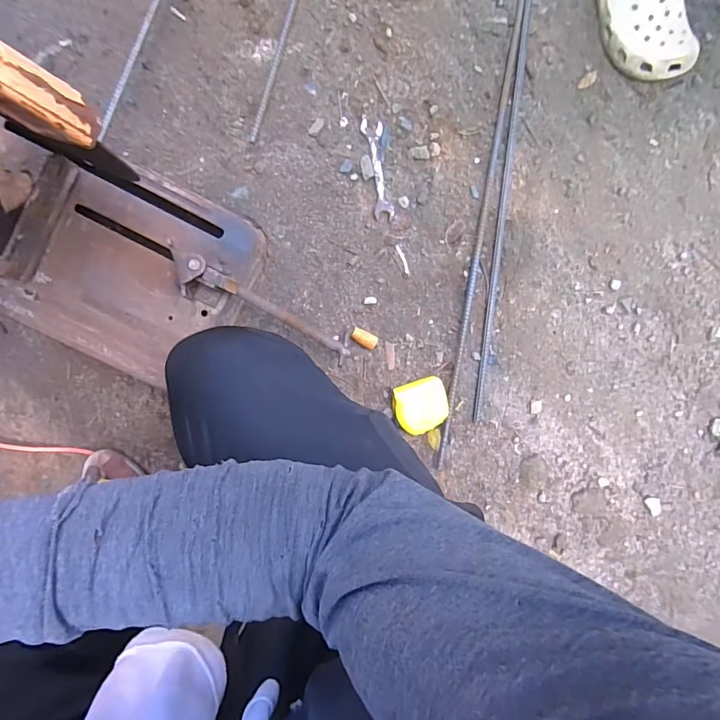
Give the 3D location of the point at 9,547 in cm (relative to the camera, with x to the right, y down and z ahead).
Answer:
(-15.4, 8.2, 19.7)

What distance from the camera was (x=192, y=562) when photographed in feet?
0.73

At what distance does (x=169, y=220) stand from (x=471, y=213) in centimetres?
46.9

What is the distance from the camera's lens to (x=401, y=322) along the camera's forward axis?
0.75m

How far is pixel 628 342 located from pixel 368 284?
46.9cm

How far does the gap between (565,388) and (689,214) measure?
379 millimetres

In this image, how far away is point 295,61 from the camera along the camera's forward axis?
71.8cm

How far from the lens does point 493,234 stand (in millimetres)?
750

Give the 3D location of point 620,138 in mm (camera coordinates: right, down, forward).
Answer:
(450, -382, 778)

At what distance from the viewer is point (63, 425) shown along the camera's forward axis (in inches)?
28.17

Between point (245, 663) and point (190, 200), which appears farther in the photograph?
point (190, 200)

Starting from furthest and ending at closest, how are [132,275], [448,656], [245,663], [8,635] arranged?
[132,275], [245,663], [8,635], [448,656]

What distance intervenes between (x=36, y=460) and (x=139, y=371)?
0.26m

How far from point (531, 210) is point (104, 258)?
67.4 centimetres

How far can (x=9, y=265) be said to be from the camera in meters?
0.58

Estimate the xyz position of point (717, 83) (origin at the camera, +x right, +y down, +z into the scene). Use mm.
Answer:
(630, -486, 793)

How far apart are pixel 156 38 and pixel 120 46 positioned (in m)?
0.06

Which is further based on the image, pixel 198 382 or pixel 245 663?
pixel 198 382

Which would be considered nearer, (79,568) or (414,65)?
(79,568)

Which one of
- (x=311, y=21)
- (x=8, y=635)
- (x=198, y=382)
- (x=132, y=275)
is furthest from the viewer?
(x=311, y=21)

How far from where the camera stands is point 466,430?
76.8cm

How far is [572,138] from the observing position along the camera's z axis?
768 millimetres

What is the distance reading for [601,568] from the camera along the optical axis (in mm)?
800
